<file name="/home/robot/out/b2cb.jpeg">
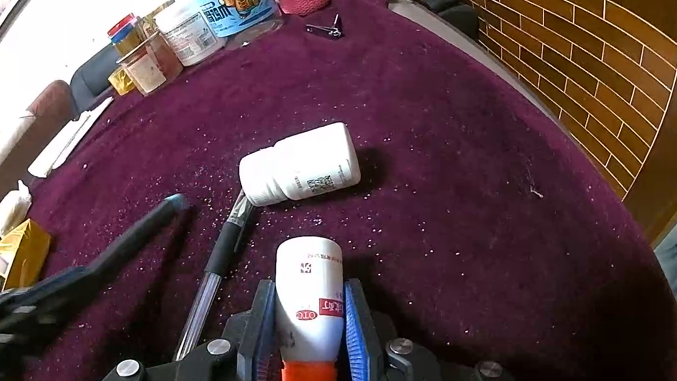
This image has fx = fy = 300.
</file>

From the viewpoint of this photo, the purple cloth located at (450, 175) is 13.6 cm away.
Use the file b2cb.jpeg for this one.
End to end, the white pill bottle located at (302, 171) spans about 6.2 cm.
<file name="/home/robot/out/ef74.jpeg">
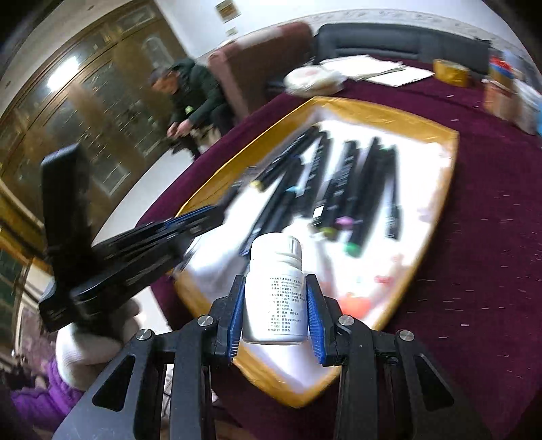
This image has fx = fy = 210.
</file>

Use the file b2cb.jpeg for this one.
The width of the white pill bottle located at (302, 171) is 3.4 cm.
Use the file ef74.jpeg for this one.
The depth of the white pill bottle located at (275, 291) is 9.7 cm.
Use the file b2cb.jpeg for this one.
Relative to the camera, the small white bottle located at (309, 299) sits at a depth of 10.5 cm.
